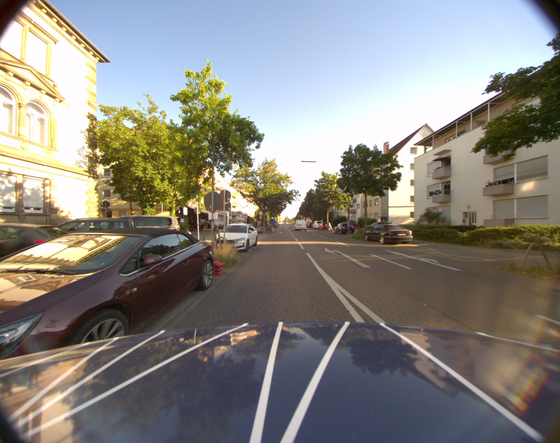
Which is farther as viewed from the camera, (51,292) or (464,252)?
(464,252)

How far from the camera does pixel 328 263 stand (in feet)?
25.5

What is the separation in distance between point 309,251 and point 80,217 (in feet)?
47.6

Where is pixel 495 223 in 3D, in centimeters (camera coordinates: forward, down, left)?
(1661, -6, -1809)

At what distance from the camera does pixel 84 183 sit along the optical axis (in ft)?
41.8

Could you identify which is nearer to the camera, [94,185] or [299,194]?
[94,185]

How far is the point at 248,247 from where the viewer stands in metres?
10.5

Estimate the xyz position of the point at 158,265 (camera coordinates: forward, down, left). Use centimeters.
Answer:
(335, 72, 210)

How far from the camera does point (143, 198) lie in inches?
586

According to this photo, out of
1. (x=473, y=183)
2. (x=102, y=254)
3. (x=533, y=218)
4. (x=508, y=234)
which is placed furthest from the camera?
(x=473, y=183)

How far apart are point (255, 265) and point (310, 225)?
4810 centimetres

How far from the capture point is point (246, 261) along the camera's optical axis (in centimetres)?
857

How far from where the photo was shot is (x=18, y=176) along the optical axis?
9564mm

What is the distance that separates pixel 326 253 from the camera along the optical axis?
9.90m

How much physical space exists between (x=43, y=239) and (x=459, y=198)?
30350mm

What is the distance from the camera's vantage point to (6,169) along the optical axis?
914 centimetres

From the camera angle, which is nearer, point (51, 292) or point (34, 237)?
point (51, 292)

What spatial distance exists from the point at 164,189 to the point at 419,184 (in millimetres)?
30236

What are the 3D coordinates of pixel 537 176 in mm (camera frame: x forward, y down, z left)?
(14532, -3507, -18936)

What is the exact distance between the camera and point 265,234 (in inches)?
980

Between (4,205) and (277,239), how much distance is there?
15.6 m

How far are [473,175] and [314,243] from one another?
59.3 feet

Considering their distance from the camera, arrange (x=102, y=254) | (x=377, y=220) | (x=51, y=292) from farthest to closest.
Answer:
(x=377, y=220), (x=102, y=254), (x=51, y=292)
